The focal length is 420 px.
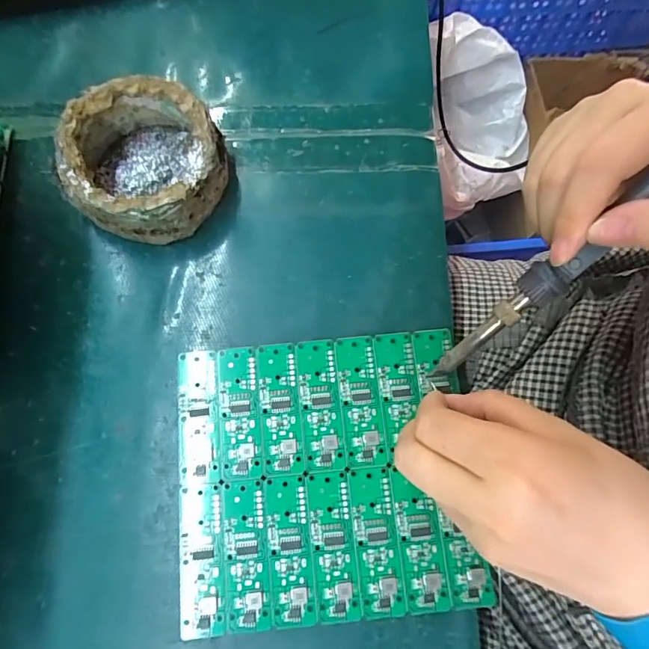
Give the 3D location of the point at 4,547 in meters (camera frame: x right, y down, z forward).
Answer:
(-0.165, 0.115, 0.218)

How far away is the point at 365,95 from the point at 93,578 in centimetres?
32.4

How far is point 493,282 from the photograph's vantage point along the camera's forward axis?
39.0 cm

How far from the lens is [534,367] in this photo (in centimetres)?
33.1

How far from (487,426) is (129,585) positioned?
0.634 feet

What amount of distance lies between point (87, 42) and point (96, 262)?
0.16 meters

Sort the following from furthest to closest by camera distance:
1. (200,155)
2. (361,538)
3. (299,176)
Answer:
1. (299,176)
2. (200,155)
3. (361,538)

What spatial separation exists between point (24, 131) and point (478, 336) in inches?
12.05

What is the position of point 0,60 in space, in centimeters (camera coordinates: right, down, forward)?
(-21.8, -17.7, 28.4)

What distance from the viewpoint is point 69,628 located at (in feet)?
0.69

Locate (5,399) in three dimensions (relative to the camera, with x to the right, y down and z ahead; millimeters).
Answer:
(-178, 42, 236)

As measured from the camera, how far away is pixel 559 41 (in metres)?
0.89

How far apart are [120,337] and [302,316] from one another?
10.6 cm

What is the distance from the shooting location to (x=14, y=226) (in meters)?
0.26

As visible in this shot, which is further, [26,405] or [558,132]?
[26,405]

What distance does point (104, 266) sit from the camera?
254 millimetres

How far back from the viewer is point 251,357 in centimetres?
23.3

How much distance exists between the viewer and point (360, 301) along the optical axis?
25.3cm

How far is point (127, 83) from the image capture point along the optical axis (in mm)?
236

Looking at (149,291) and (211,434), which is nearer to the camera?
(211,434)

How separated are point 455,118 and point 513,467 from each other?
80.7 cm

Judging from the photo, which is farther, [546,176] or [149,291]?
[149,291]

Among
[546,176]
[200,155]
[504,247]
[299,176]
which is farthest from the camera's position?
[504,247]
